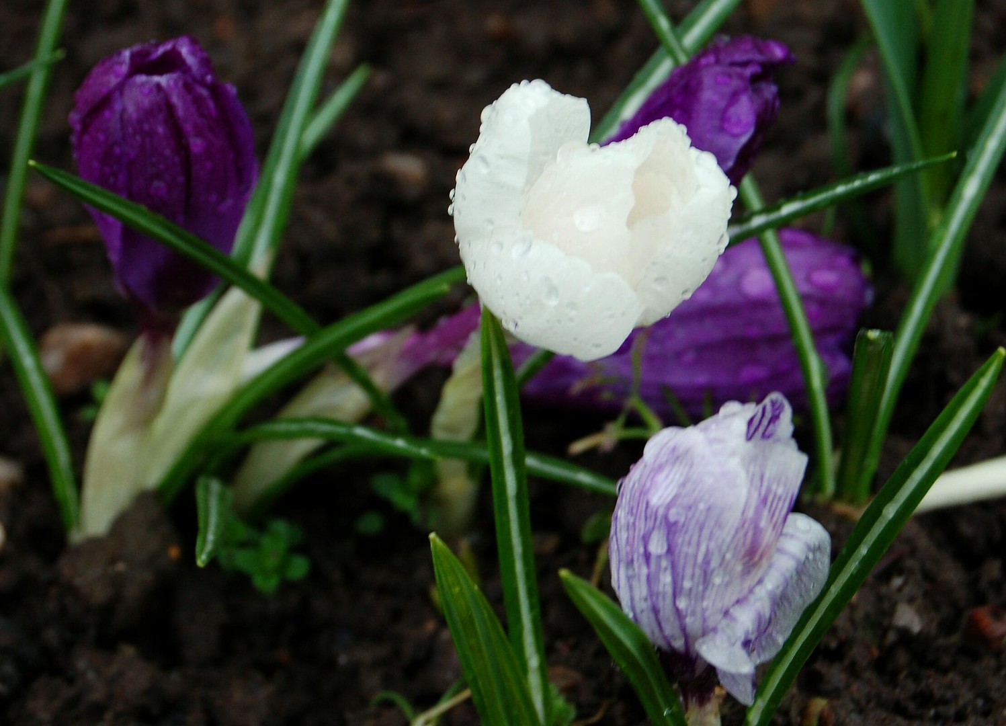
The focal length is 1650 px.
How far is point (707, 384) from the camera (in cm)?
26.9
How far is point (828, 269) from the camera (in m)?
0.27
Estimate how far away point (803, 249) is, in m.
0.27
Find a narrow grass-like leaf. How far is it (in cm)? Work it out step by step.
Pixel: (783, 286)
Endpoints: (655, 0), (832, 491)
Apparent size = √((832 − 655)² + (491 − 0)²) = 522 px
Actual size ≈ 7.7 cm
Depth = focal length × actual size / apparent size = 1650 × 7.7 / 522 = 24.3 cm
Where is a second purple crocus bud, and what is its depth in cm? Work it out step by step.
Pixel: (718, 545)
Endpoints: (700, 705), (730, 402)
Apparent size = √((730 − 700)² + (705 − 402)²) = 304 px
Actual size ≈ 3.4 cm
Depth = focal length × actual size / apparent size = 1650 × 3.4 / 304 = 18.5 cm
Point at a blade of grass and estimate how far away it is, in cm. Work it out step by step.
Pixel: (512, 509)
Endpoints: (488, 310), (542, 721)
Apparent size = √((542 − 488)² + (721 − 310)²) = 415 px
Actual size ≈ 5.0 cm
Depth = focal length × actual size / apparent size = 1650 × 5.0 / 415 = 19.9 cm
